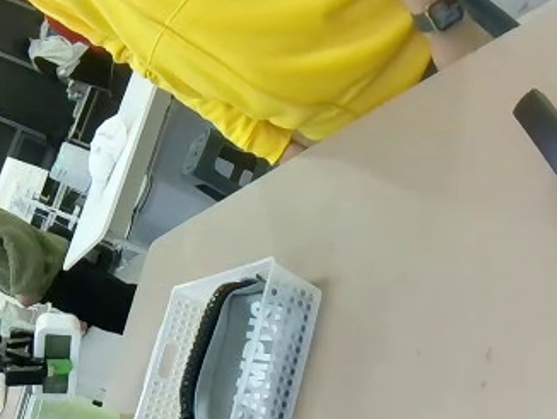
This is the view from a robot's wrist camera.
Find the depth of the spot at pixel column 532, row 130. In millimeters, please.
around 425 mm

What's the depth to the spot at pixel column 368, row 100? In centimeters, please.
around 78.9 cm

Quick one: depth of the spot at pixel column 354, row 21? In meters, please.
around 0.717 m

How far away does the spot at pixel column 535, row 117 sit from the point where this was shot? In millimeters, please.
around 425 mm

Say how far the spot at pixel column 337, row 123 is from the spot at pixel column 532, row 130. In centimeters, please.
around 41.4 cm

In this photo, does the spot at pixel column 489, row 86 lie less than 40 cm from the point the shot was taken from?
no

